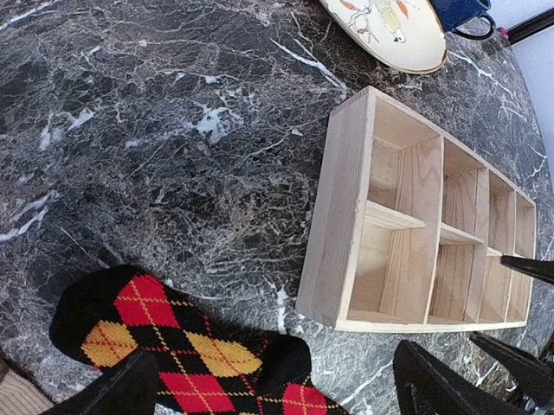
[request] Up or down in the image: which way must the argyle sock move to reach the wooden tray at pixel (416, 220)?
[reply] Up
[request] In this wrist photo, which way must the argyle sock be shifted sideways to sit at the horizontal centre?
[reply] Right
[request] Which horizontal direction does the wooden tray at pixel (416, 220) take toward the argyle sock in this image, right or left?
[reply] Left
